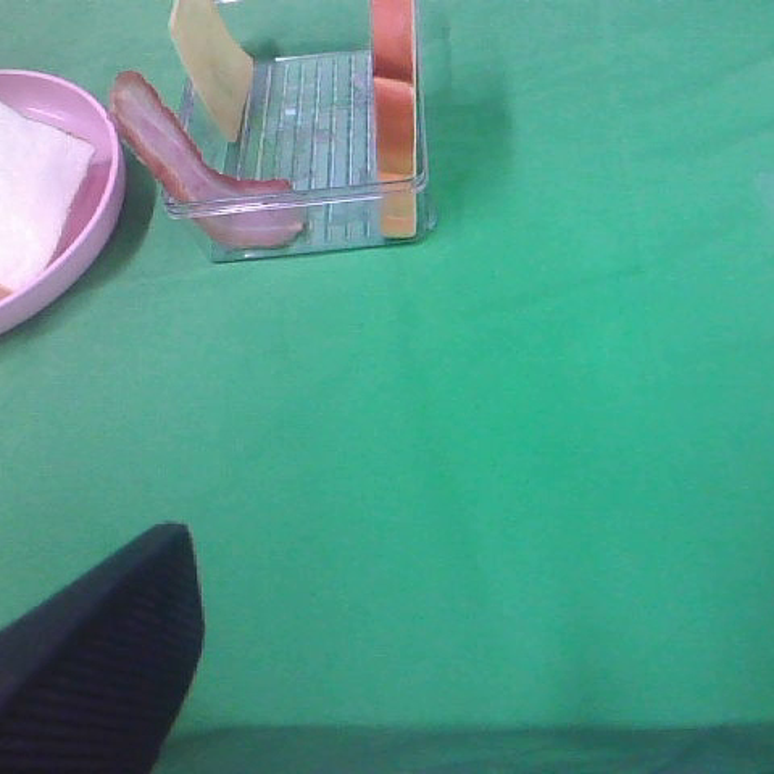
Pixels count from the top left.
The up/down offset of the bread slice at column 23, row 168 from the tool axis, in the gripper's own frame, is 1 cm up.
The hand-frame displacement from the fingertips to the bacon strip at column 145, row 121 is 15 cm left, 4 cm up and 30 cm forward.
The distance between the lens and the bread slice at column 23, row 168 is 45 cm.
Relative to the jaws, the side-to-side position of the bread slice at column 23, row 168 is 24 cm left.
